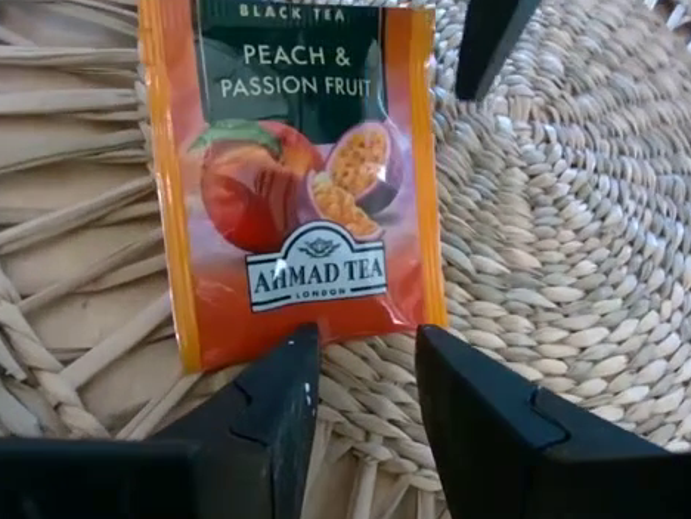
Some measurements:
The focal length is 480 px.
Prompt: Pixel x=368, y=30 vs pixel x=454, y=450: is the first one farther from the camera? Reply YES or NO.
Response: YES

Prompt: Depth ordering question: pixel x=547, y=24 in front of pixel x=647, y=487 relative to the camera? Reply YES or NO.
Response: NO

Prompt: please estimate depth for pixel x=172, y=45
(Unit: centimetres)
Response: ~9.5 cm

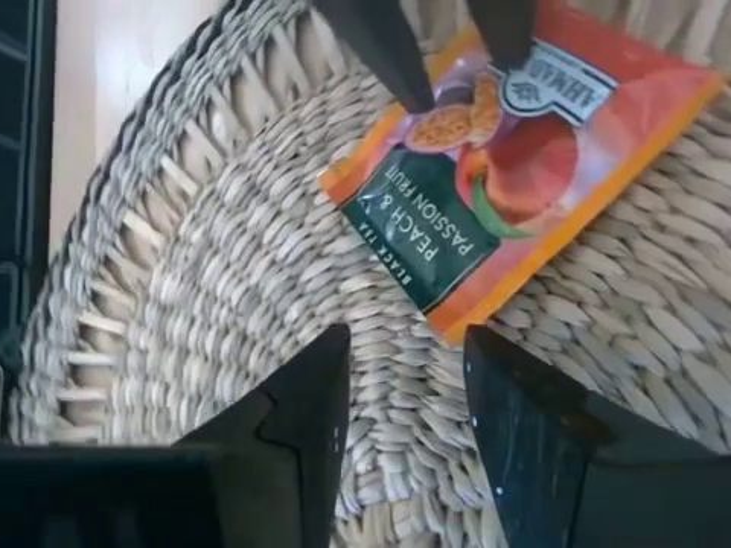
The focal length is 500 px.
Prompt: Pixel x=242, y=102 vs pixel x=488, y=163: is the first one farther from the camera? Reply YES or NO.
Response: YES

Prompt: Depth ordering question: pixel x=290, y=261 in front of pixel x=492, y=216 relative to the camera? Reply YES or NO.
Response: NO

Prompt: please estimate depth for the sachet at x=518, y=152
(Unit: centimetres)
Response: ~11.7 cm

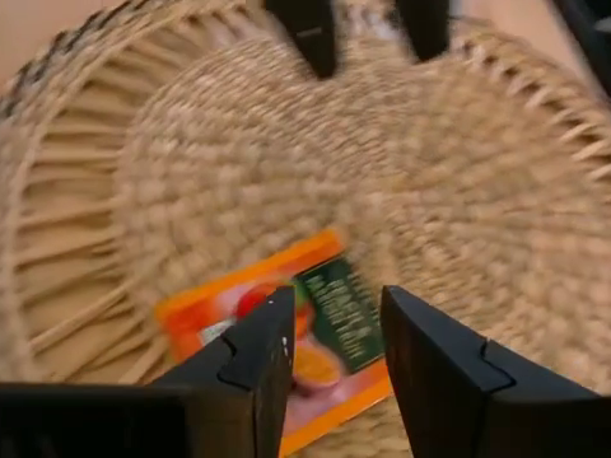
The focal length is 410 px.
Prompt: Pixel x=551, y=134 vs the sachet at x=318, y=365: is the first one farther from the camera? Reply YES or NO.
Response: YES

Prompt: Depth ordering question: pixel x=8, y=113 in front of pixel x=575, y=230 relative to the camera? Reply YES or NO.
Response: YES

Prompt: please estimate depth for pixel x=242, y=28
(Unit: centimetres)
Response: ~24.4 cm

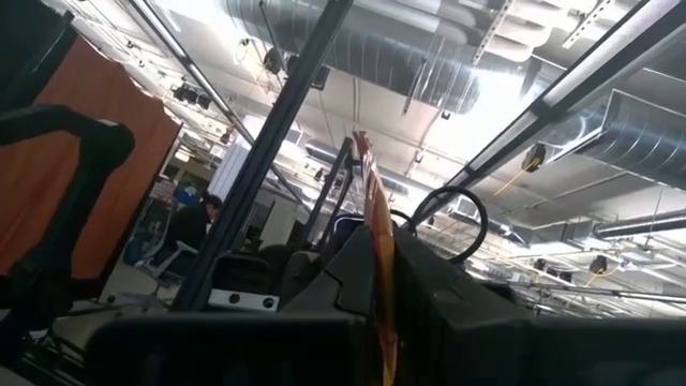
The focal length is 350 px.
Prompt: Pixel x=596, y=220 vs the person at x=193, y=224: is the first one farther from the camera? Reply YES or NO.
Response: YES

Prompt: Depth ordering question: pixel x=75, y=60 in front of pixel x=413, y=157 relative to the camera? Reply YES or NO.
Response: YES

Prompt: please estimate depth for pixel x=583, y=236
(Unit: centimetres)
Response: ~422.1 cm

